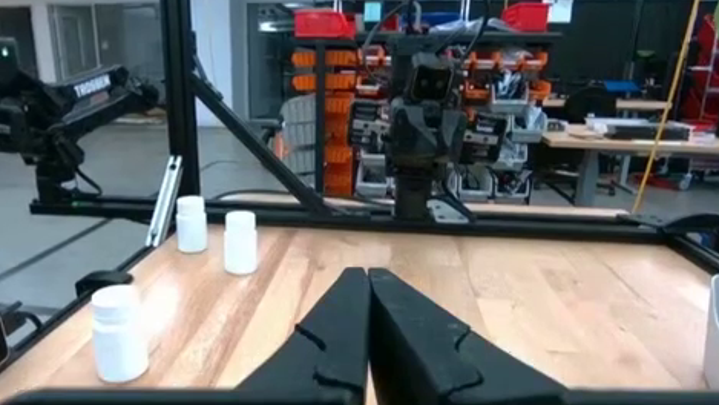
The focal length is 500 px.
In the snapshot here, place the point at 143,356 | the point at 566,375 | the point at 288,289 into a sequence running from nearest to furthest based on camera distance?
the point at 143,356, the point at 566,375, the point at 288,289

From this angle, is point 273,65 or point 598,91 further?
point 273,65

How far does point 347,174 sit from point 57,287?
149.4 cm

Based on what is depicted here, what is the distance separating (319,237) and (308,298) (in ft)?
0.667

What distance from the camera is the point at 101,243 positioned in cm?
267.0

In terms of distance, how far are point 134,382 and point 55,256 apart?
8.226 feet

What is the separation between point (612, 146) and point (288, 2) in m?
3.607

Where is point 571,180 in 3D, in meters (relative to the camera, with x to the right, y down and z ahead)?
(1.148, -0.122, 2.820)

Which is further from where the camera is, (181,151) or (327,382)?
(181,151)

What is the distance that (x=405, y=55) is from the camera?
64.3cm

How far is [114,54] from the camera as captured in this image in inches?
184.66

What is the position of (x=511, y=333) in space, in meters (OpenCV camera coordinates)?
(0.147, 0.128, 0.498)

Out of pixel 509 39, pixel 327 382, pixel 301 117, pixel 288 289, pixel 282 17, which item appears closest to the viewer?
pixel 327 382

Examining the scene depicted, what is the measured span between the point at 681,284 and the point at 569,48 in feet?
13.559

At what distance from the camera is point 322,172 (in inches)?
102.96

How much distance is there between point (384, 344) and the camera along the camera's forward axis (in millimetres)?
85

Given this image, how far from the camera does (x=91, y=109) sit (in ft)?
2.558

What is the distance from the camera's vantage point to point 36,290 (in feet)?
6.888

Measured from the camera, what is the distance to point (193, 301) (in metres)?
0.528

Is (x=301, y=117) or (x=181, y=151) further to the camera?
(x=301, y=117)

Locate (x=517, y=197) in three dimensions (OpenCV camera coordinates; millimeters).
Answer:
(702, -24, 2298)

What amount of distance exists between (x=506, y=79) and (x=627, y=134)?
2.382 feet

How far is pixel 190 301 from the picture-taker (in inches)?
20.77
